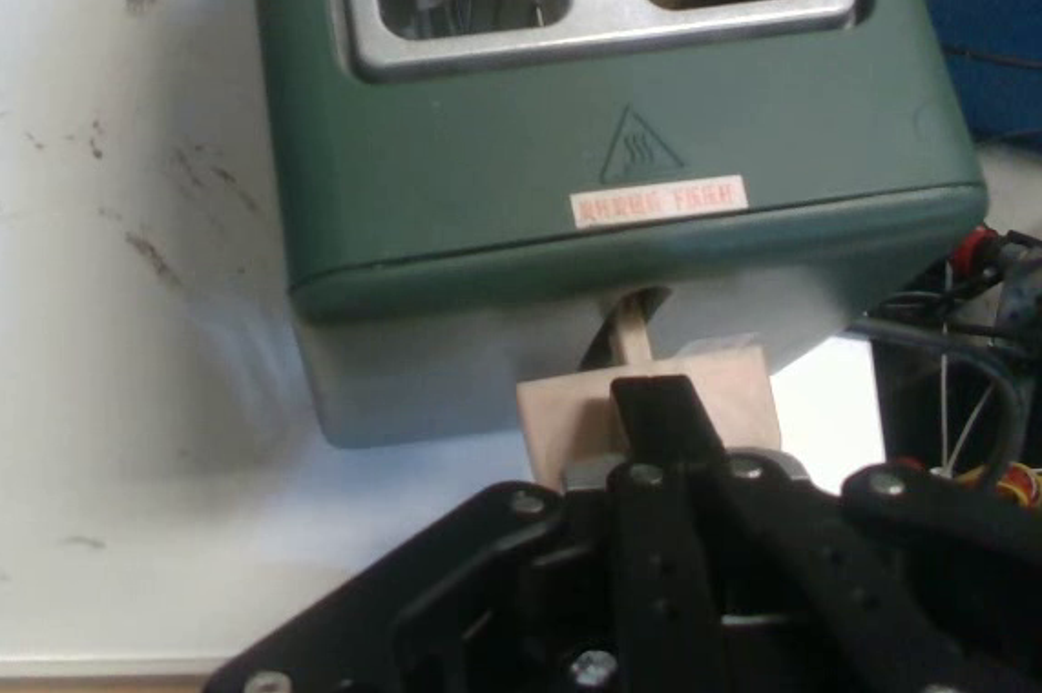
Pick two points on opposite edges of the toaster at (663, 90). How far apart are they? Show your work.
True span ≈ 12.0 cm
Endpoints: (274, 137), (941, 57)
Span in pixels = sqrt((941 - 274)^2 + (137 - 57)^2) = 672 px
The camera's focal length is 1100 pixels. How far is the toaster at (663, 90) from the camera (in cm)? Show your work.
Depth = focal length * true span / span in pixels = 1100 * 12.0 / 672 = 19.6 cm
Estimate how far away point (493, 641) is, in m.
0.13
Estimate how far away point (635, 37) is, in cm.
19.5
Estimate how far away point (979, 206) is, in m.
0.20
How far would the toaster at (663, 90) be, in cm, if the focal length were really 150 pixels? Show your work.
Depth = focal length * true span / span in pixels = 150 * 12.0 / 672 = 2.7 cm
